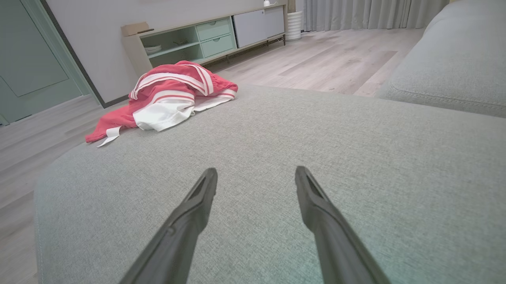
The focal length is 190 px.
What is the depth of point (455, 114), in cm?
23.5
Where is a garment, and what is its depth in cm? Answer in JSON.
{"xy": [170, 98], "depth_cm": 34.5}
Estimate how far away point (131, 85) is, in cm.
185.5
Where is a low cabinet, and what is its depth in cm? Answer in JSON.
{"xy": [206, 35], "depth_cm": 188.5}
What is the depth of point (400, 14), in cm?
254.6
